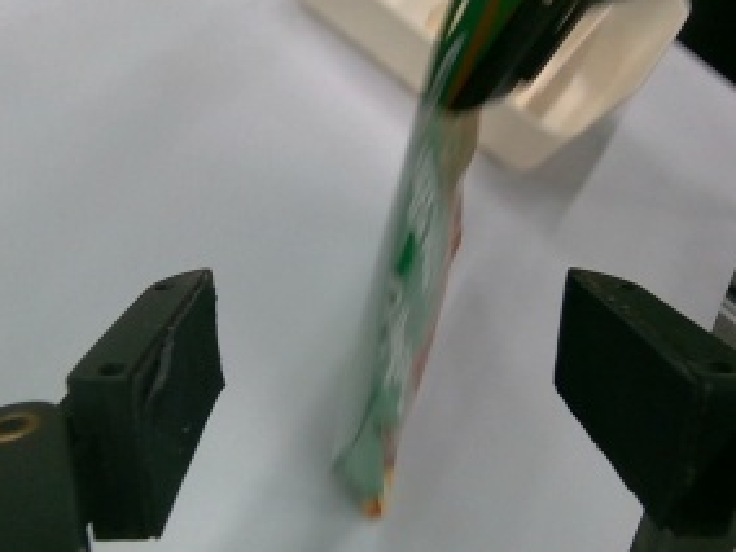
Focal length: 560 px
**Question:** Where in the image can you see the tray?
**Answer:** <563, 104>

